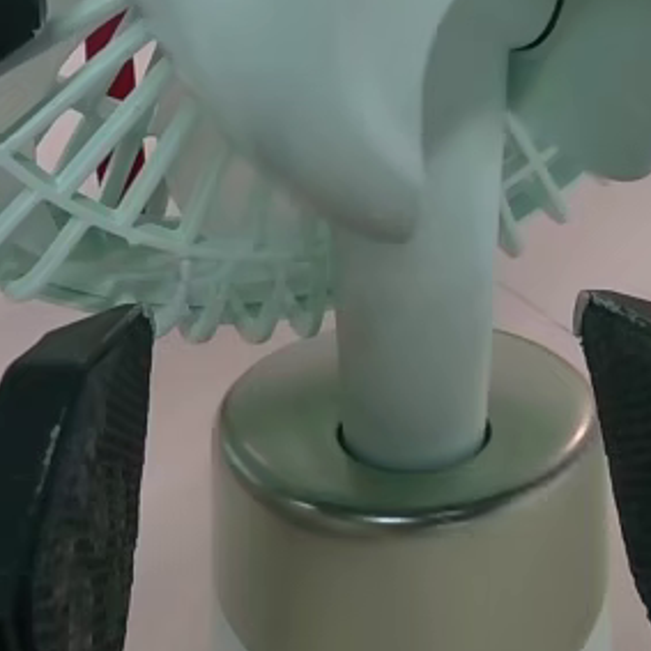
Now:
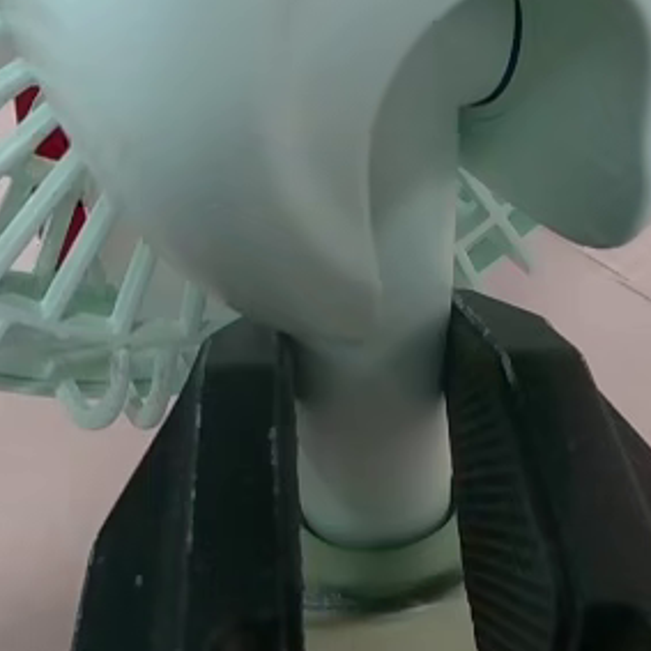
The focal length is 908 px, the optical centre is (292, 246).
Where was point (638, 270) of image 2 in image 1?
hidden
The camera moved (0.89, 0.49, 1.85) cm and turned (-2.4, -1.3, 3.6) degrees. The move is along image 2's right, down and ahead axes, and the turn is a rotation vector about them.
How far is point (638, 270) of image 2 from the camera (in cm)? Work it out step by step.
Match in image 1: hidden, so can't triangulate
Depth ≈ 25.9 cm
